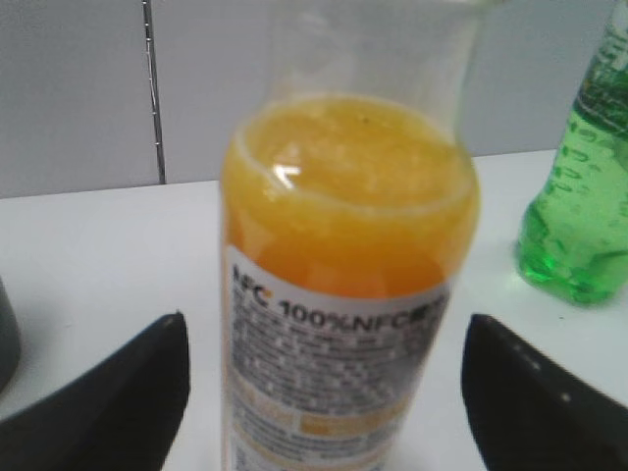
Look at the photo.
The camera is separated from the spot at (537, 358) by 94 millimeters.
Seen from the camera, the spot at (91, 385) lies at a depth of 84 millimeters.
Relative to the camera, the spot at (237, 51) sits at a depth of 277 millimeters.
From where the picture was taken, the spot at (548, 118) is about 379 millimeters away.
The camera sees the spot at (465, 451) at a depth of 177 millimeters.
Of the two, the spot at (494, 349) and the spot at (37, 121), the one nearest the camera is the spot at (494, 349).
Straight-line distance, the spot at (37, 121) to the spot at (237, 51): 114 millimeters.
